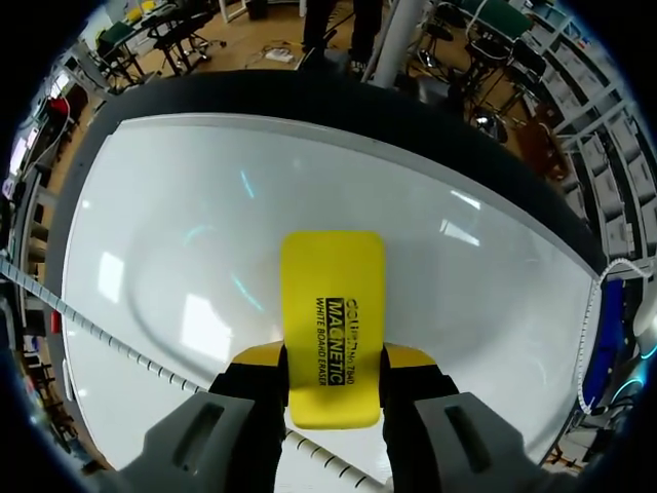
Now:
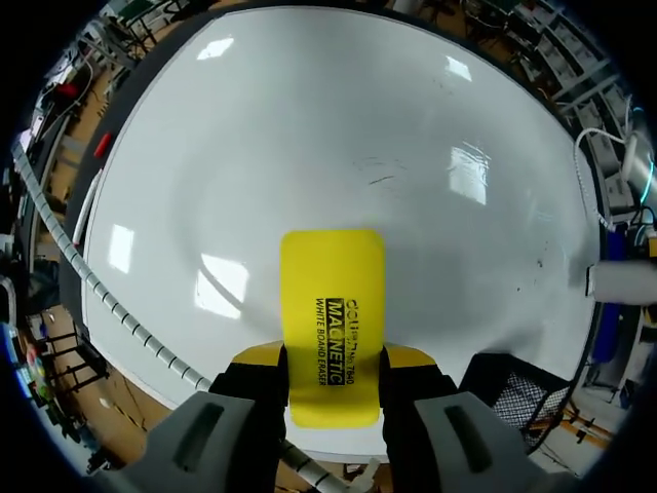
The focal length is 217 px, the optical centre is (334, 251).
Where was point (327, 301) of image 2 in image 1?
moved
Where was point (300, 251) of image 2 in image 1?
moved
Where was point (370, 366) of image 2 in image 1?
moved
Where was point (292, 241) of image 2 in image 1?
moved
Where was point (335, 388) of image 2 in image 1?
moved
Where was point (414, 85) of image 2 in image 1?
hidden
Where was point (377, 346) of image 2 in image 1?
on the gripper
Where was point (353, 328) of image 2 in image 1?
moved
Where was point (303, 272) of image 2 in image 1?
moved
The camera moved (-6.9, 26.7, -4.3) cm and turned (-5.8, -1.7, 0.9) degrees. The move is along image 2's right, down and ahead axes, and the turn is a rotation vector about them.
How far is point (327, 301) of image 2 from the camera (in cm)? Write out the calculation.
Match in image 1: it moved, so can't triangulate
Depth by eye: about 8.9 cm
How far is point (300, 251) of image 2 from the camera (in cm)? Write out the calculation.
Match in image 1: it moved, so can't triangulate
Depth by eye: about 9.2 cm
